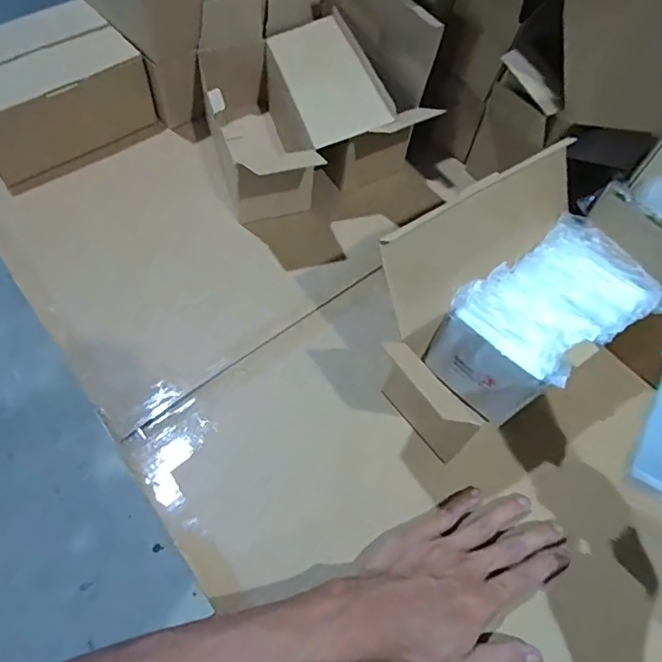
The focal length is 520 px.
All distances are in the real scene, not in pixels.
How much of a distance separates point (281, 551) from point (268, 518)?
2.8 cm

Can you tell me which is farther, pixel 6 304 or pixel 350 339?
pixel 6 304

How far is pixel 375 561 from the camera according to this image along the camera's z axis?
16.42 inches

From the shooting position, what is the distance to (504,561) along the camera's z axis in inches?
16.97

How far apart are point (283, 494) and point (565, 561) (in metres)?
0.230

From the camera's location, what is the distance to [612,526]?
47.5 centimetres

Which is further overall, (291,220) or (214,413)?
(291,220)

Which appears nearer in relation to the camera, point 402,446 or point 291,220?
point 402,446

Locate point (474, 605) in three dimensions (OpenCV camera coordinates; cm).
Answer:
(10.1, 19.9, 39.8)

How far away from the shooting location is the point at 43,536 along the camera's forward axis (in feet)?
3.615

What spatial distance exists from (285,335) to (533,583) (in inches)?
11.79

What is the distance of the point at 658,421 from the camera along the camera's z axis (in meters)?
0.356

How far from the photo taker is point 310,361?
51.7 cm

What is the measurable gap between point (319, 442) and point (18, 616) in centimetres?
102.8

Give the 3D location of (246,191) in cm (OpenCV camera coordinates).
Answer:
(-9.5, -15.5, 55.9)

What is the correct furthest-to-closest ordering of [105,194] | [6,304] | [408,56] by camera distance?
[6,304], [105,194], [408,56]

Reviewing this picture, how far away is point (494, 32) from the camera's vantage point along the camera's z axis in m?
0.564

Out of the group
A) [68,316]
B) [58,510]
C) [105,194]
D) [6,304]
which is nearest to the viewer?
[68,316]

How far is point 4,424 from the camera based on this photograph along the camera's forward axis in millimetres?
1223

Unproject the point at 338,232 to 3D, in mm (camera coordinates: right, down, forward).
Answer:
(5, -117, 614)

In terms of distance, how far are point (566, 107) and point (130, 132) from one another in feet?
1.709

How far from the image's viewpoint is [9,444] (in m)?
1.196

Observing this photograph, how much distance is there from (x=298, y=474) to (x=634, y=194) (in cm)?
37.0
